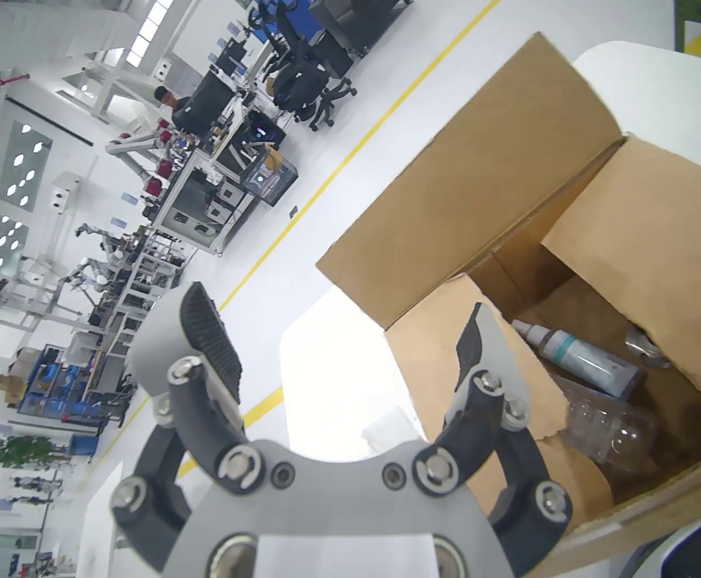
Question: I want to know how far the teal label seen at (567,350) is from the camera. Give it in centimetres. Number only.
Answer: 29

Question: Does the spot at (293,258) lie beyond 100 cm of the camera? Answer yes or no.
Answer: Yes

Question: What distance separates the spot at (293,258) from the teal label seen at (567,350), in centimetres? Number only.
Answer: 201

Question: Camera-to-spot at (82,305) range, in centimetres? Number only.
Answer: 420

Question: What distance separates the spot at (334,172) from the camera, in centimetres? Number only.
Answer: 225

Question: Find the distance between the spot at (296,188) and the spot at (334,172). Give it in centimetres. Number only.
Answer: 60

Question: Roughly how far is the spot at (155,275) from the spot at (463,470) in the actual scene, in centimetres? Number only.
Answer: 544

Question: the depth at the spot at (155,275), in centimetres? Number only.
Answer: 442

